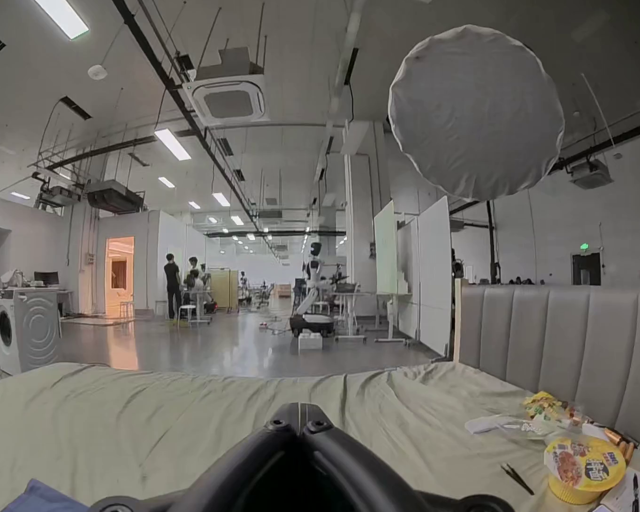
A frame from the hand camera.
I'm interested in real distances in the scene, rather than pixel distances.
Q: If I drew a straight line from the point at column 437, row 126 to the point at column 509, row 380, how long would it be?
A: 42.1 inches
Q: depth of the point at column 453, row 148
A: 42.7 inches
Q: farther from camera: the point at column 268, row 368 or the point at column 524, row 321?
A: the point at column 268, row 368
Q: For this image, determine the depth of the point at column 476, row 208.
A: 341.3 inches
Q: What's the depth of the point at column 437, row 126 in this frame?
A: 41.5 inches
